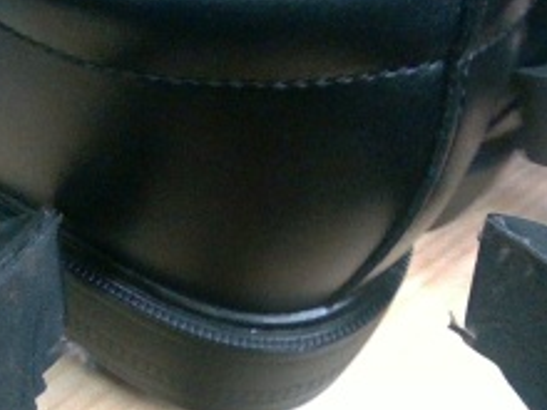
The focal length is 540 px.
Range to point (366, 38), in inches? It's 2.6 in away.
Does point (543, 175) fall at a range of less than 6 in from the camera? nope
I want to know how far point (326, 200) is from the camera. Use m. Depth: 0.088 m.
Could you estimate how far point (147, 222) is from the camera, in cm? It's about 8.2 cm away.
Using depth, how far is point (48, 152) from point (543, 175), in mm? Somewhere around 195 mm.
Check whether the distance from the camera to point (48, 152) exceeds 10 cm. nope
